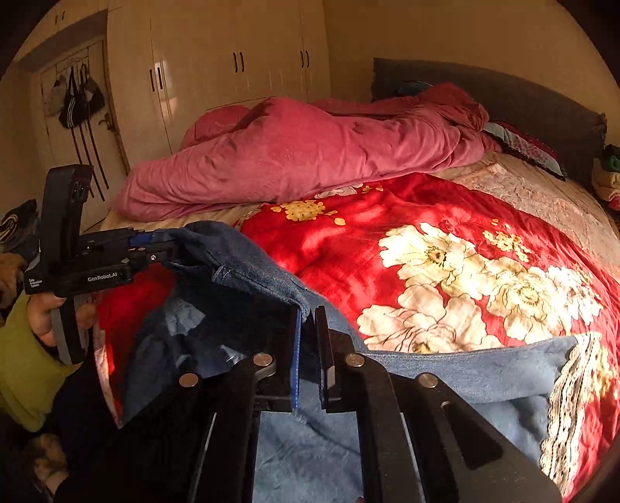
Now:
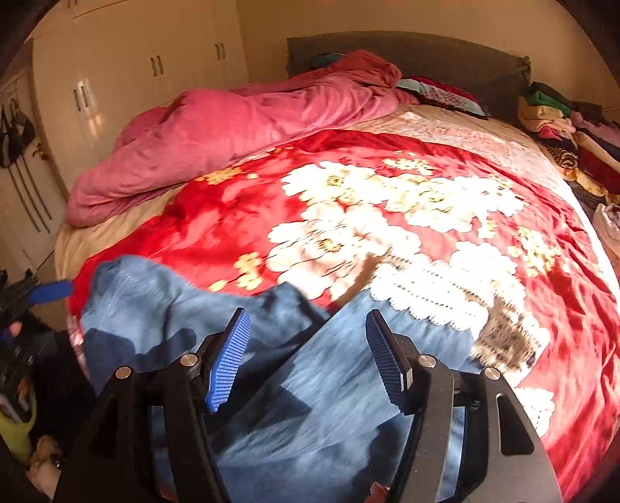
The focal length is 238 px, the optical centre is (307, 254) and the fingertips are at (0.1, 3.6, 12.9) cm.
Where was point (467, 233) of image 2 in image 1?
[550, 343]
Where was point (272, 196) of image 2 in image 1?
[365, 263]
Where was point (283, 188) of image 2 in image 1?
[380, 255]
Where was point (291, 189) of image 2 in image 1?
[388, 258]
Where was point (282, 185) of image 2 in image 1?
[380, 251]
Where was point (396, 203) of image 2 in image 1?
[497, 302]
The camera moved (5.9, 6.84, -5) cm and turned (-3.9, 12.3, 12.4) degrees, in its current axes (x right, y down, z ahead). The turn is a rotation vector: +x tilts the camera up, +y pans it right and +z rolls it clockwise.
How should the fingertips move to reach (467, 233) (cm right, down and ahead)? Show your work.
In image 1: (550, 343)
Lens distortion: too large to triangulate
Depth ~ 26.1 cm
Right of the camera ~ 21.1 cm
Down from the camera ~ -2.9 cm
From the fingertips = (right, down, depth) - fingertips = (21.1, -2.9, 26.1) - (0.1, 3.6, 12.9) = (21.0, -6.5, 13.2) cm
Between the fingers? no
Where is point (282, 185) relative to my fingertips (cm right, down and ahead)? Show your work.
In image 1: (380, 251)
Lens distortion: small
Corrected for the turn = (380, 251) rotated by (3.9, -12.3, -12.4) degrees = (323, 226)
Parallax in x = 323 - 282 = 41 px
Pixels from centre = 323 - 307 = 16 px
Depth = (focal length * move right - pixels from centre * move ahead) / parallax = (238 * 5.9 - 16 * (-5)) / 41 = (1404.2 - (-80)) / 41 = 1484.2 / 41 = 36.2 cm
Right of the camera ~ -3.9 cm
Down from the camera ~ -10.8 cm
From the fingertips = (right, down, depth) - fingertips = (-3.9, -10.8, 36.2) - (0.1, 3.6, 12.9) = (-4.0, -14.4, 23.3) cm
Between the fingers? no
